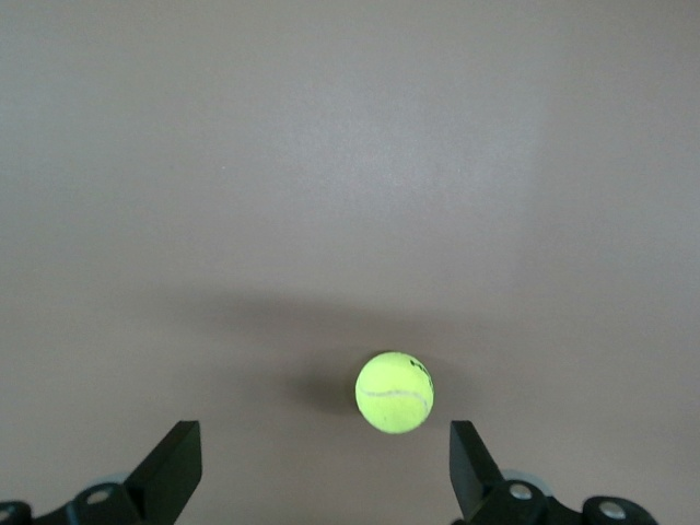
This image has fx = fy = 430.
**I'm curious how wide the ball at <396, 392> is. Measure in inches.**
Roughly 3 in.

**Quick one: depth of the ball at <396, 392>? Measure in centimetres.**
Roughly 34 cm.

